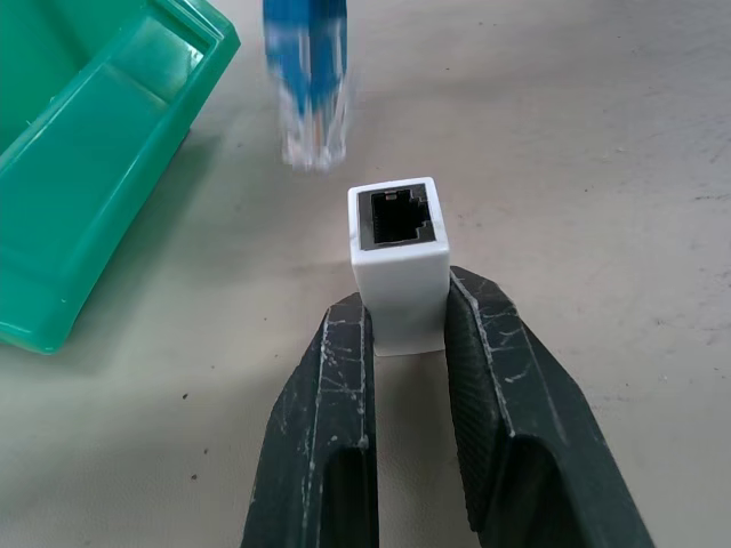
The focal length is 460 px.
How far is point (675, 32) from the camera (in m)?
0.154
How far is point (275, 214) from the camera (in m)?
0.132
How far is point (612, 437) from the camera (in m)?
0.082
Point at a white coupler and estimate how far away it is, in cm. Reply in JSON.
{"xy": [396, 268], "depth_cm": 8.1}
